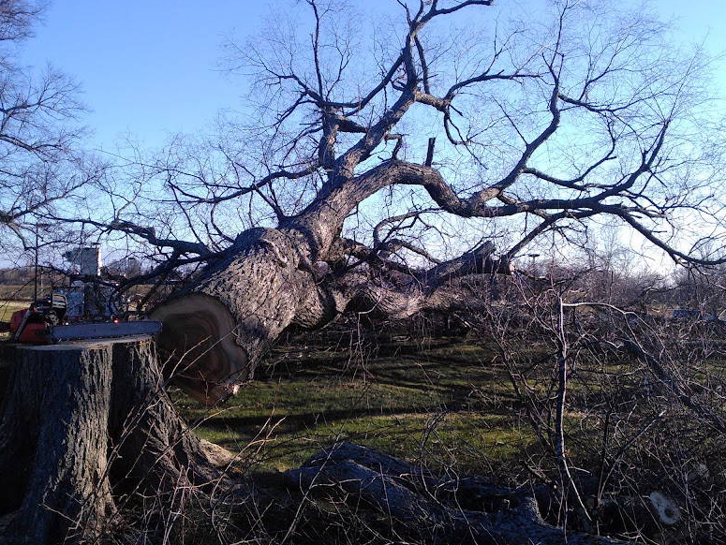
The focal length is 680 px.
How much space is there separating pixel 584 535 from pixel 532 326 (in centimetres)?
257

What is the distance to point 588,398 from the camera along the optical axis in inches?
211

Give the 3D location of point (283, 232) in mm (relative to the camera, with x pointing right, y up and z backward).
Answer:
(-824, 411, -7012)

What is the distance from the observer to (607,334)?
524 cm

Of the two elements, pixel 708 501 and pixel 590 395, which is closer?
pixel 708 501

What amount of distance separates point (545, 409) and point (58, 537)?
3.07 metres

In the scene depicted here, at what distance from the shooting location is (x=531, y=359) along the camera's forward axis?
5.50m

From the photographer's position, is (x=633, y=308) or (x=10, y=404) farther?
(x=633, y=308)

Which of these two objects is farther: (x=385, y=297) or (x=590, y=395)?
(x=385, y=297)

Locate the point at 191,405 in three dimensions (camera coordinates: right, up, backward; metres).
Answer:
(-2.03, -1.58, -7.97)

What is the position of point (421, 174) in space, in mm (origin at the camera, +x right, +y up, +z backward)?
(813, 1366, -9472)

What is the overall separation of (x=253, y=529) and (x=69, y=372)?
1734 millimetres

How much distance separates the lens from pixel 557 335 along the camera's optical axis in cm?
384

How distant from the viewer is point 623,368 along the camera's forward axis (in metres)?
5.39

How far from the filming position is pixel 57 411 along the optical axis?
157 inches

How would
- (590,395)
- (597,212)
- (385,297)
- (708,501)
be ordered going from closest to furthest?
(708,501), (590,395), (385,297), (597,212)

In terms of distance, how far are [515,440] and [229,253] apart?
3.27 metres

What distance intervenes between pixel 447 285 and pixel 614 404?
462 cm

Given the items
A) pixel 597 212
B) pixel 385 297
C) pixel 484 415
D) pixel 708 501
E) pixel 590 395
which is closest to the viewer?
pixel 708 501

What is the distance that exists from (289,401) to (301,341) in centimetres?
100

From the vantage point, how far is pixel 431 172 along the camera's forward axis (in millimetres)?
9692

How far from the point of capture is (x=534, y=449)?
19.0 ft

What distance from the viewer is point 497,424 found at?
23.0 ft
